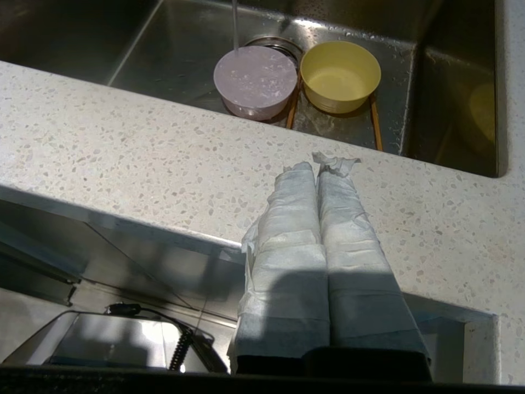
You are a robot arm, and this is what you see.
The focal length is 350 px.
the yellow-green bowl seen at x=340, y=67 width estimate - 5 inches
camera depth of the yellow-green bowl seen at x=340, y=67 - 22 inches
